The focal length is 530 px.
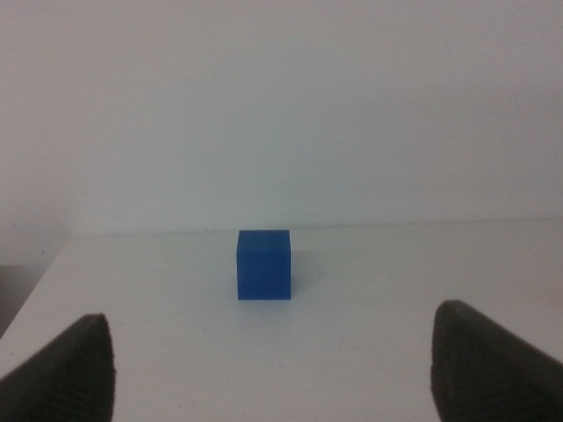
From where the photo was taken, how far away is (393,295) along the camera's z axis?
1.681 ft

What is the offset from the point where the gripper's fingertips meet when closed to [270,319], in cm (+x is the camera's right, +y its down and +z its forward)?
(-0.9, 6.6, 35.7)

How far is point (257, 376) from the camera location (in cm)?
40.8

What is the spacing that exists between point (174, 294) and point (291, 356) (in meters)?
0.149

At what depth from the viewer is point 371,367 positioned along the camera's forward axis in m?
0.418

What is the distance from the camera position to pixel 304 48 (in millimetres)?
569

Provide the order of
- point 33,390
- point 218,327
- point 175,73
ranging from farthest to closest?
point 175,73 > point 218,327 > point 33,390

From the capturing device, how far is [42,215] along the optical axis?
0.625m

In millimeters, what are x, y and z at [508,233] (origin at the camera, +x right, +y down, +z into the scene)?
(266, 27, 639)

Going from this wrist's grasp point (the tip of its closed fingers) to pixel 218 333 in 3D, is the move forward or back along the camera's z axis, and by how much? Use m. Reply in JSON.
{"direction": "forward", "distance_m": 0.339}

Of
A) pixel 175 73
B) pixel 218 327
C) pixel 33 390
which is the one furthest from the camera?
pixel 175 73

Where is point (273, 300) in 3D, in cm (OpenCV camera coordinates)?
(-0.7, 8.5, 50.5)

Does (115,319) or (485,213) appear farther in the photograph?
(485,213)

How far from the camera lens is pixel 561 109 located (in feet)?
2.007

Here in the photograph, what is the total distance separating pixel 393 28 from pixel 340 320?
0.311m

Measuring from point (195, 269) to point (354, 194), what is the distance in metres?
0.209

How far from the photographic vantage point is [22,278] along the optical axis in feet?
2.152

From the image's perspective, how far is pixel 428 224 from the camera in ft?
2.161

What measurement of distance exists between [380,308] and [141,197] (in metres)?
0.307

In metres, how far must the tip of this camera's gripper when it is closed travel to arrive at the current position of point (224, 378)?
0.306

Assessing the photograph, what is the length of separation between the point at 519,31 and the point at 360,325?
35.9 centimetres

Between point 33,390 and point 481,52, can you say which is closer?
point 33,390

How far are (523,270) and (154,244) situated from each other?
1.330 feet

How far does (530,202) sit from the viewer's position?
25.70 inches

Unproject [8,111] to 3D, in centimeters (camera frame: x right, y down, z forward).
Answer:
(-30.1, -11.0, 57.7)

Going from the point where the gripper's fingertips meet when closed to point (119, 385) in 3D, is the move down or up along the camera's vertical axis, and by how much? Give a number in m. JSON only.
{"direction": "down", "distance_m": 0.101}

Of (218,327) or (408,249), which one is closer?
(218,327)
